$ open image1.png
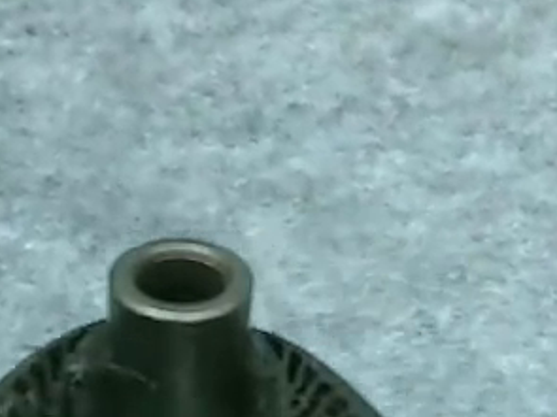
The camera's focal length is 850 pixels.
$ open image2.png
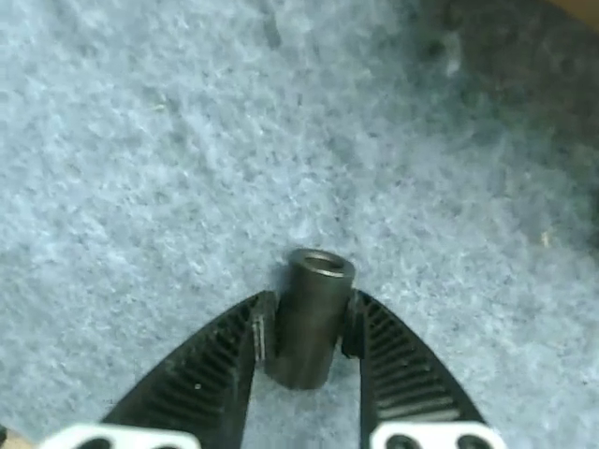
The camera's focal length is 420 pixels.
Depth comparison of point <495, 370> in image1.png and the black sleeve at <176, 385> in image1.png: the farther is point <495, 370> in image1.png.
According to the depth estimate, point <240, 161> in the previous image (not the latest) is 0.168 m from the camera.
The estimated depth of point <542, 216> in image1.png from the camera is 0.164 m.
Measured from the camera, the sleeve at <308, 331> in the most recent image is 0.108 m away.
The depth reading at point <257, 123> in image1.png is 0.168 m.
